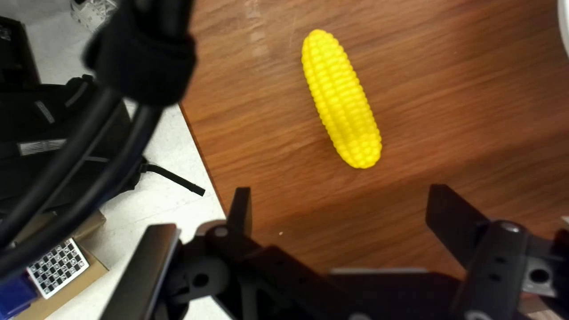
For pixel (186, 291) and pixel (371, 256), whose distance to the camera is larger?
pixel (371, 256)
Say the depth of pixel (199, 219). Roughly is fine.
approx. 44 in
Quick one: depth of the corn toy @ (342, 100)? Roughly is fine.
approx. 8 in
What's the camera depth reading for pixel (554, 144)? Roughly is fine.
approx. 8 in
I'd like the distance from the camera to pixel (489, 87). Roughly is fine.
approx. 8 in
